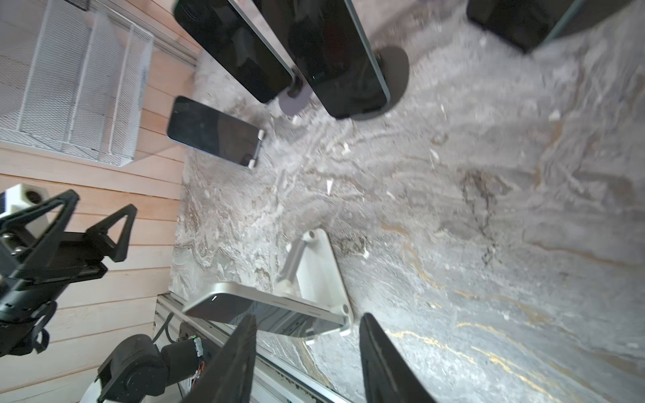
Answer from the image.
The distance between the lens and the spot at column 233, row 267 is 42.5 cm.
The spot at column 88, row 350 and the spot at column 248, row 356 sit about 79.7 cm from each other.
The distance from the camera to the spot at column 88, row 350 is 57.6 cm.
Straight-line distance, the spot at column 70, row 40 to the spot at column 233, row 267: 65.3 cm.
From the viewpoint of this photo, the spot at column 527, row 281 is 16.2 cm away.
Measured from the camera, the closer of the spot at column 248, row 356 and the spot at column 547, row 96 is the spot at column 248, row 356.
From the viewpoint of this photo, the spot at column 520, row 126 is 17.6 cm away.
